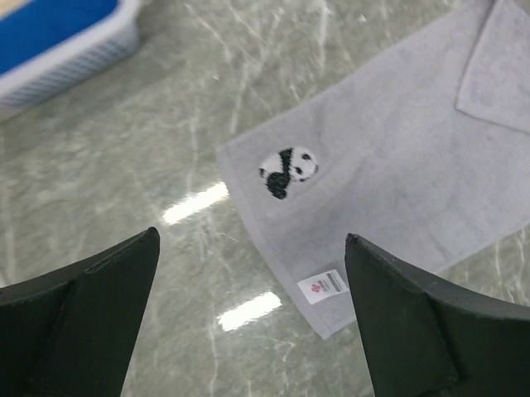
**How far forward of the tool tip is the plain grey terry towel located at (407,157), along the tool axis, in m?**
0.19

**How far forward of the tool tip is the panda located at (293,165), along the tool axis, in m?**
0.18

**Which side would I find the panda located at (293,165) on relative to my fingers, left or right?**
right

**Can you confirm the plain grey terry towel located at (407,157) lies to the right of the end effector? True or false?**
True

